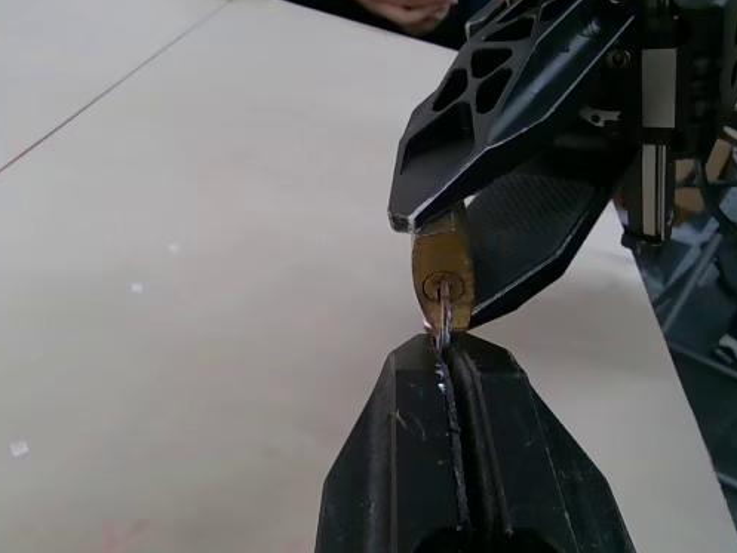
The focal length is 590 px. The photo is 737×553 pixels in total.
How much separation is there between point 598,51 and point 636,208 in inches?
2.08

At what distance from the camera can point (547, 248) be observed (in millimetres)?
125

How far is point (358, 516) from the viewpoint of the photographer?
2.33 inches

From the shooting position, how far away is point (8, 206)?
277 millimetres

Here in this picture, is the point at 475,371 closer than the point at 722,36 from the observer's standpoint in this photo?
Yes

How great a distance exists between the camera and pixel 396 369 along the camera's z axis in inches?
3.07

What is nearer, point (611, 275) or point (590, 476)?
point (590, 476)

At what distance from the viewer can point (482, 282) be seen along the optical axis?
0.117 meters

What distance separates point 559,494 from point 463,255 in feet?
0.156

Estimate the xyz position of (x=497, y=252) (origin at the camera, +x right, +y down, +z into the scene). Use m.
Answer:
(0.028, -0.005, 0.124)

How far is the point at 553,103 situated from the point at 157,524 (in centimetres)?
16.4

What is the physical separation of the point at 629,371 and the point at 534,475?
254 mm

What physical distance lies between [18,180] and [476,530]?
30.7cm

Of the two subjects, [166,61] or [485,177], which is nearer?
[485,177]

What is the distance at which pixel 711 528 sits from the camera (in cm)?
22.3

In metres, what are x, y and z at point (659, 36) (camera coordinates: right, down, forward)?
(0.062, -0.051, 0.123)

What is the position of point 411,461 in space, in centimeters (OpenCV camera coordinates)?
(0.5, 2.1, 6.3)

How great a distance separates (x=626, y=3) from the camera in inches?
4.78

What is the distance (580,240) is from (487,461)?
0.269 feet

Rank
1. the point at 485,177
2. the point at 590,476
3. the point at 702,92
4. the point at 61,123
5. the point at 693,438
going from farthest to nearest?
the point at 61,123
the point at 693,438
the point at 702,92
the point at 485,177
the point at 590,476

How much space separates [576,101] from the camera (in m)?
0.110

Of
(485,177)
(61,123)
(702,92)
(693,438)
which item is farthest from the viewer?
(61,123)

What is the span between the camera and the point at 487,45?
11.5cm
